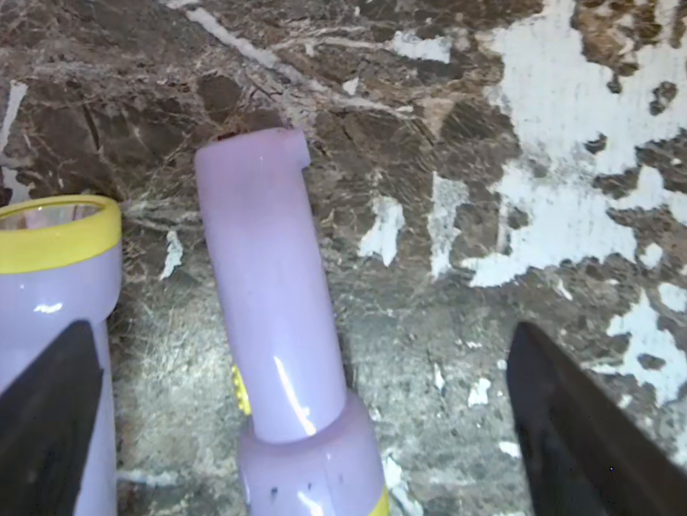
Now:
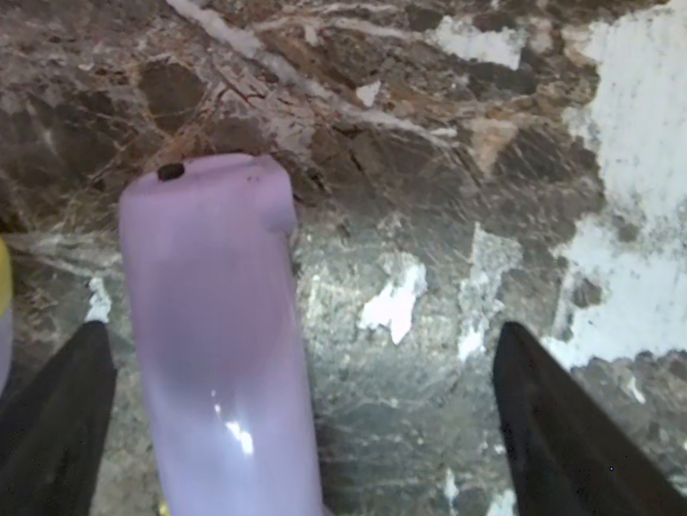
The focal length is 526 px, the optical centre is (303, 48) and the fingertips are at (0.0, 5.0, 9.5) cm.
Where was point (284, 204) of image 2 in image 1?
[305, 153]
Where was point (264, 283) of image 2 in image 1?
[295, 208]
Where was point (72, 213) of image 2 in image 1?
[154, 184]
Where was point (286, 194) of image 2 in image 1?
[304, 147]
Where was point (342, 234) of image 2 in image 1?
[342, 186]
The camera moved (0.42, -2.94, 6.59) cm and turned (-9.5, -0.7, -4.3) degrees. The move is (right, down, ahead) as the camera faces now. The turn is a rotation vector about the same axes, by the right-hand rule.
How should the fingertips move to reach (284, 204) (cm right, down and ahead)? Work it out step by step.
In image 1: (305, 153)
Lens distortion: small
Corrected for the turn = (305, 153) rotated by (9.5, 0.7, 4.3) degrees = (307, 65)
Parallax in y = 65 - 204 = -139 px
Pixels from centre = 65 - 48 = 17 px
Depth = (focal length · move down - pixels from centre · move ahead) / parallax = (526 · (-2.94) - 17 · 6.59) / (-139) = (-1546.44 - 112.03) / (-139) = -1658.47 / (-139) = 11.9 cm
Right of the camera ≈ -0.4 cm
Down from the camera ≈ 3.3 cm
Offset = (right, down, depth) - fingertips = (-0.4, 3.3, 11.9) - (0.0, 5.0, 9.5) = (-0.4, -1.7, 2.4) cm
If I closed now, would that point be between the fingertips? no
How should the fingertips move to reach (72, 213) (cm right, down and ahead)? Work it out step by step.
In image 1: (154, 184)
Lens distortion: small
Corrected for the turn = (154, 184) rotated by (9.5, 0.7, 4.3) degrees = (159, 83)
Parallax in y = 83 - 213 = -130 px
Pixels from centre = 83 - 48 = 35 px
Depth = (focal length · move down - pixels from centre · move ahead) / parallax = (526 · (-2.94) - 35 · 6.59) / (-130) = (-1546.44 - 230.65) / (-130) = -1777.09 / (-130) = 13.7 cm
Right of the camera ≈ -6.0 cm
Down from the camera ≈ 4.0 cm
Offset = (right, down, depth) - fingertips = (-6.0, 4.0, 13.7) - (0.0, 5.0, 9.5) = (-6.0, -1.0, 4.2) cm
If I closed now, would that point be between the fingertips? no
